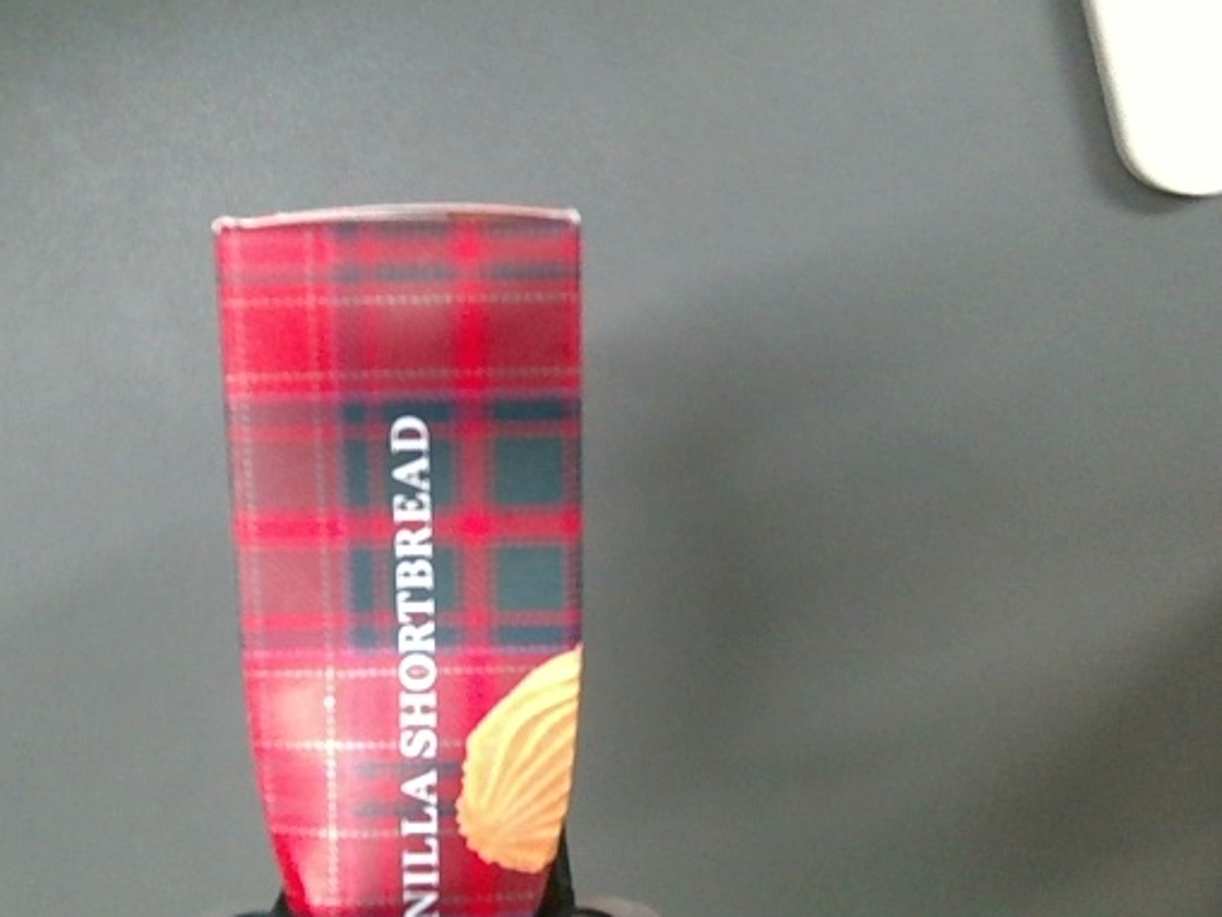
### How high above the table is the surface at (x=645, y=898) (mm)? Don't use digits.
zero millimetres

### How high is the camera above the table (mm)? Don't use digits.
four hundred twelve millimetres

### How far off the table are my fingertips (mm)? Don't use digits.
two hundred sixty-seven millimetres

